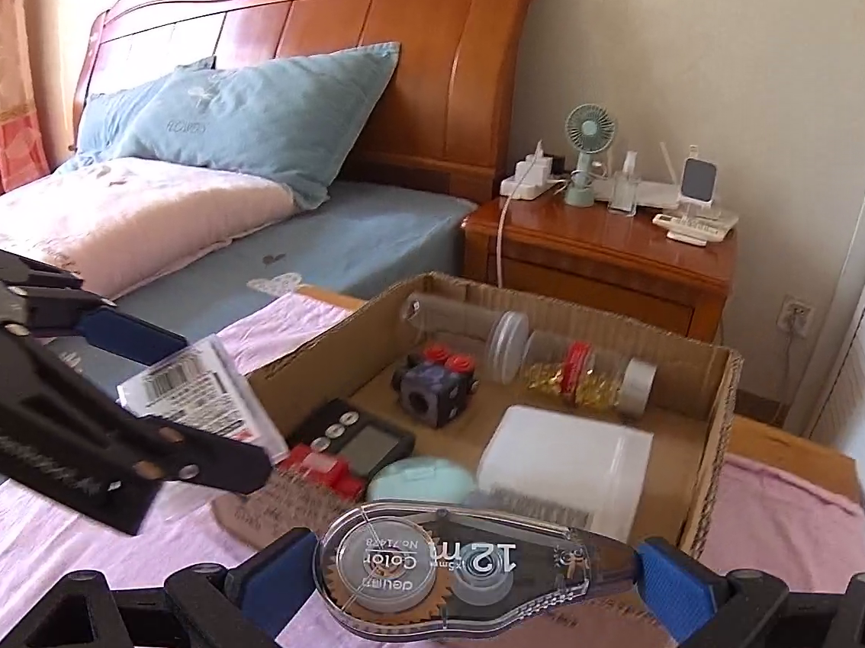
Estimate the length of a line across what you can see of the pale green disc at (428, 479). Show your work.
Real size ≈ 5.6 cm
Edges: (372, 478), (475, 481)
Apparent size = √((475 - 372)² + (481 - 478)²) = 103 px
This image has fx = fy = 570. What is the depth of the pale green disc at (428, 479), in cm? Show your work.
Distance from the camera = focal length × real size / apparent size = 570 × 5.6 / 103 = 31.0 cm
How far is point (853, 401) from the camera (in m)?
0.986
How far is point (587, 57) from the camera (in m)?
1.052
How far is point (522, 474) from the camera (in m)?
0.287
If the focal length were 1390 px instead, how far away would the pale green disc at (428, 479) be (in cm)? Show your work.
Distance from the camera = focal length × real size / apparent size = 1390 × 5.6 / 103 = 75.6 cm
